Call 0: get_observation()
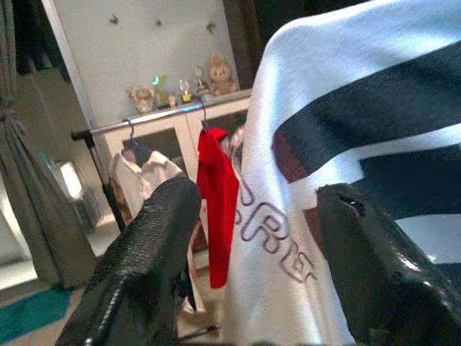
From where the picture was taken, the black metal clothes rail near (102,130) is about 0.805 meters away.
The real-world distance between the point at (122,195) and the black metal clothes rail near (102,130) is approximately 0.235 meters.
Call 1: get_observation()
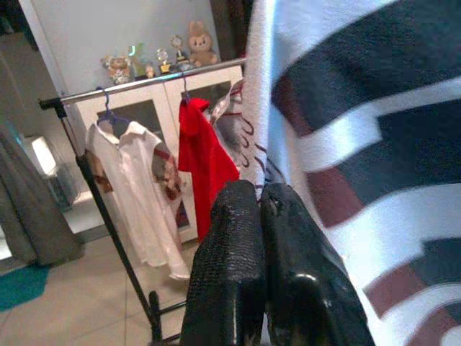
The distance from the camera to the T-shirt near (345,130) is 0.105 meters.
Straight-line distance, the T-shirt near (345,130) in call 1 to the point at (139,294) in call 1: 0.999 meters.
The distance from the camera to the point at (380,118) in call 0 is 0.114 meters.
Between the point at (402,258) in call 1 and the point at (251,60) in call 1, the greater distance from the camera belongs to the point at (402,258) in call 1.
